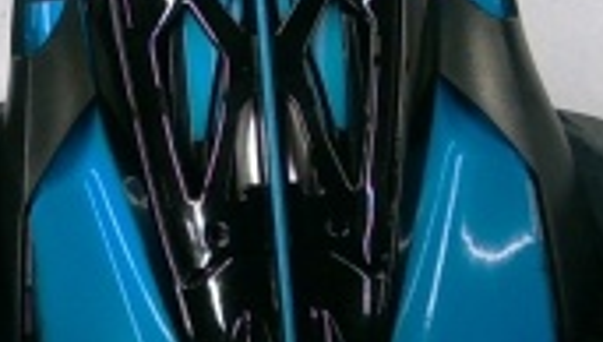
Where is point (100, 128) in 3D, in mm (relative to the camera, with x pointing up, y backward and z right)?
(4, -74, -20)

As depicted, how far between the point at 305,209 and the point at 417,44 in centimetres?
2.1

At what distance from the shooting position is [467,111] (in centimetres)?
7.9

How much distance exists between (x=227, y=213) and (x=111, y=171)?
12mm

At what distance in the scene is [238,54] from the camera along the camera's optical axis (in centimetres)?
7.3

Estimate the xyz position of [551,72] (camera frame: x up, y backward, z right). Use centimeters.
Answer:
(1.5, -11.8, 3.6)

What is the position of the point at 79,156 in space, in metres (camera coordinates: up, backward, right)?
(0.001, -0.073, -0.022)

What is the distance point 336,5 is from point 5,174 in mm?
37

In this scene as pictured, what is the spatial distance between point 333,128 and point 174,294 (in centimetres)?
2.1

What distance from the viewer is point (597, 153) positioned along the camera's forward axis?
0.273 ft

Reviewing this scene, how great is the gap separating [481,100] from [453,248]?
0.050 feet

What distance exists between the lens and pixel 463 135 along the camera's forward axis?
0.257 feet

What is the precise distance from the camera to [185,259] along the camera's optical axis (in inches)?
2.77

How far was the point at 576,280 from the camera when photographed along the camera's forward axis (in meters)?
0.079

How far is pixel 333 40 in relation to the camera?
2.97 inches

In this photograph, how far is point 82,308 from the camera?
0.070 m

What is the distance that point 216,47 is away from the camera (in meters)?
0.074
